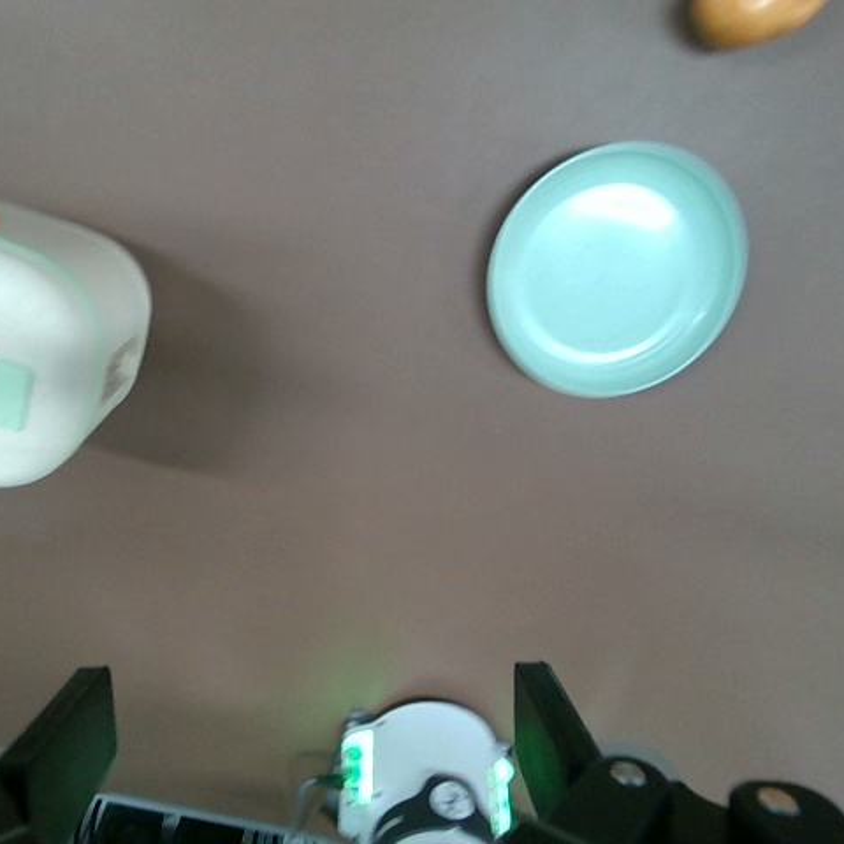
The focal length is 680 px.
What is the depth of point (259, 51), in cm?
50.7
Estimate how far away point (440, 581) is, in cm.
67.0
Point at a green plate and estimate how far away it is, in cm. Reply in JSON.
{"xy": [619, 259], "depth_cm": 54.6}
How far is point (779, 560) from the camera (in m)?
0.653
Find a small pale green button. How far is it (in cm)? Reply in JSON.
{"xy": [9, 378], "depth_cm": 41.1}
